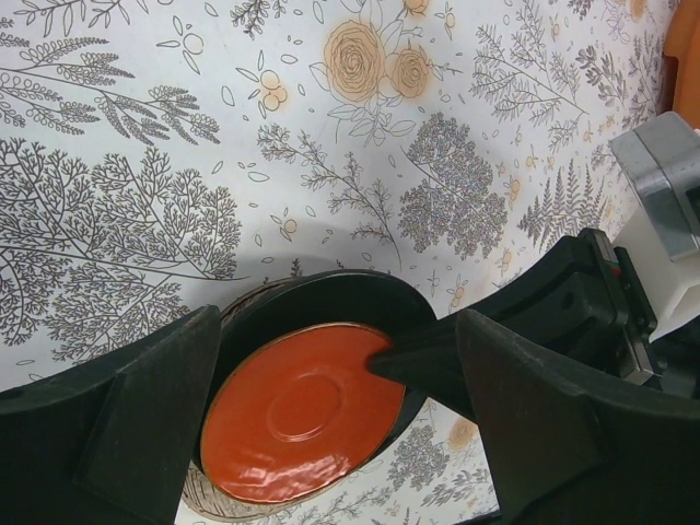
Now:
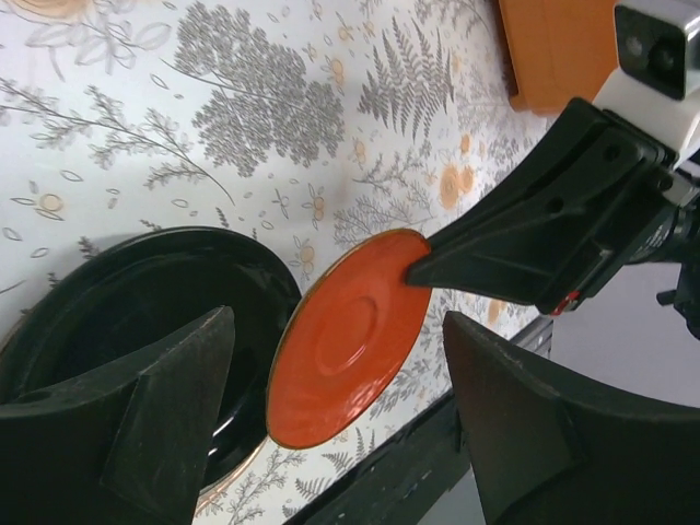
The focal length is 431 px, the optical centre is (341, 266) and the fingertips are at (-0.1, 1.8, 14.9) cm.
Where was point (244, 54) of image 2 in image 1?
[454, 157]
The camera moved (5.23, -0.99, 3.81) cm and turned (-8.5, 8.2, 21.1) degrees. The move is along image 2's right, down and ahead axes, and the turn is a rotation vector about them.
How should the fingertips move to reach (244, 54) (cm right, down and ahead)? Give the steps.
In image 1: (454, 157)
Lens distortion: small
Corrected for the turn = (454, 157) rotated by (8.5, -8.2, -21.1) degrees = (336, 66)
Parallax in x = 336 - 244 = 92 px
Pixels from centre = 336 - 341 = -5 px
Depth = (focal length × move right - pixels from centre × move ahead) / parallax = (431 × 5.23 - (-5) × 3.81) / 92 = (2254.13 - (-19.05)) / 92 = 2273.18 / 92 = 24.7 cm
Right of the camera ≈ -5.6 cm
Down from the camera ≈ -12.3 cm
Offset = (right, down, depth) - fingertips = (-5.6, -12.3, 24.7) - (-0.1, 1.8, 14.9) = (-5.5, -14.1, 9.8) cm
Between the fingers? no
